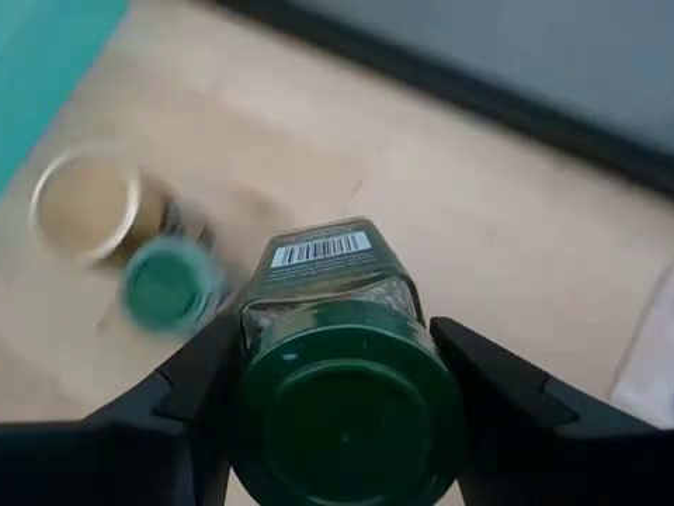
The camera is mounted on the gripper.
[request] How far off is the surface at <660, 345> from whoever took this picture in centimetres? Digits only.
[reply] 27.2
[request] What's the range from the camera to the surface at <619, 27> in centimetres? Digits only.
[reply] 30.6
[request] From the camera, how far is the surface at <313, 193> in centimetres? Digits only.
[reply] 30.9
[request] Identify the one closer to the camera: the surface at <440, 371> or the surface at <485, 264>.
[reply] surface at <440, 371>
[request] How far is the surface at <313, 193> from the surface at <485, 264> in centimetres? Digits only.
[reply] 11.9
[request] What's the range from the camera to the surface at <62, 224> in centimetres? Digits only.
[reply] 20.4
